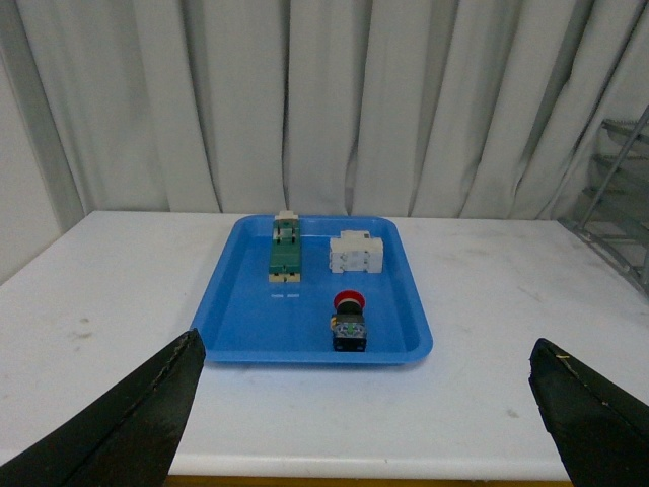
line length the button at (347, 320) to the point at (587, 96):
0.511 meters
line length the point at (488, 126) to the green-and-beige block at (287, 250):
0.385 meters
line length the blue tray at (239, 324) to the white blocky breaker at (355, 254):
0.189 meters
